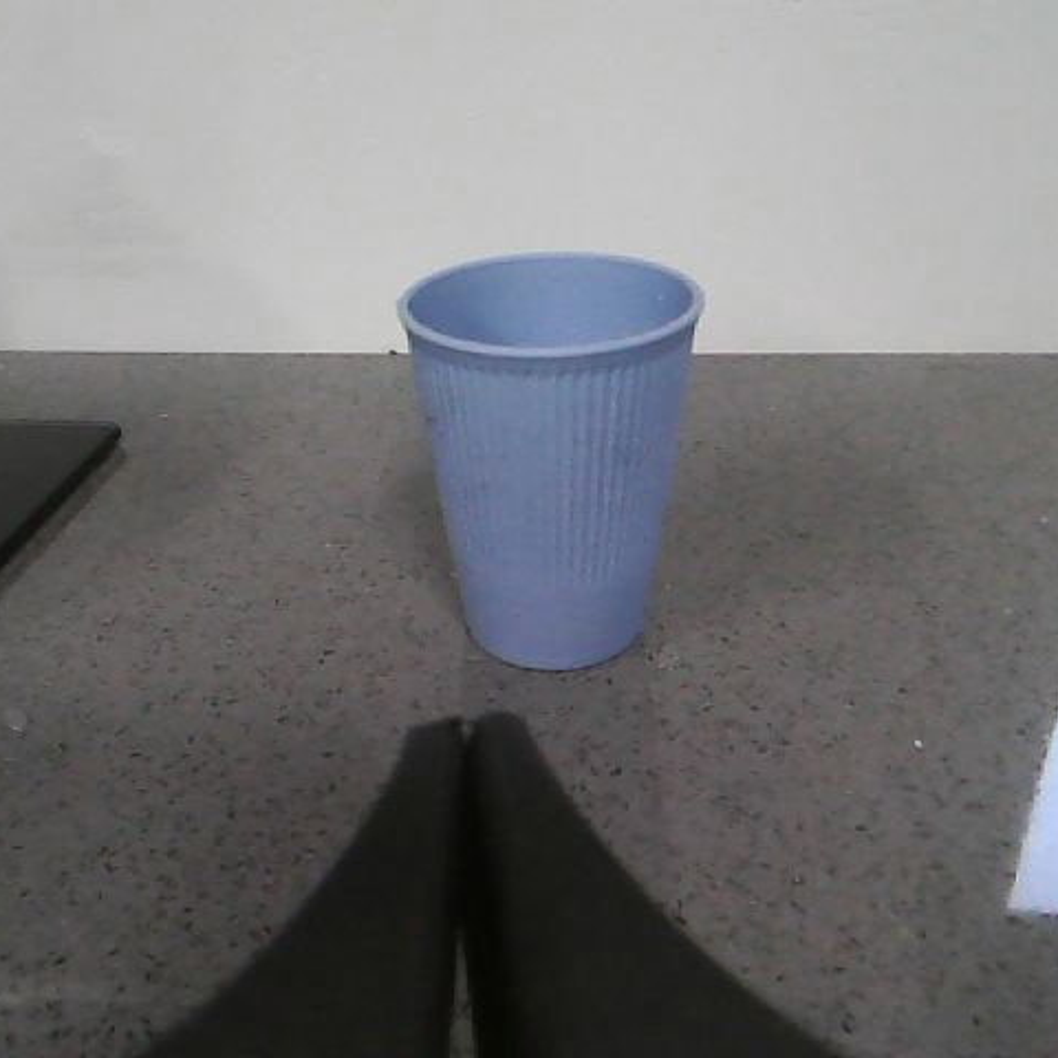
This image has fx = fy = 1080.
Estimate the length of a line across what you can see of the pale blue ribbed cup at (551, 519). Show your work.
True span ≈ 12.5 cm
Endpoints: (551, 254), (551, 668)
Apparent span = 668 - 254 = 414 px
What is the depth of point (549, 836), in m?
0.087
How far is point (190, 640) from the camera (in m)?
0.345
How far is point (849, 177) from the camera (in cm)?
48.0
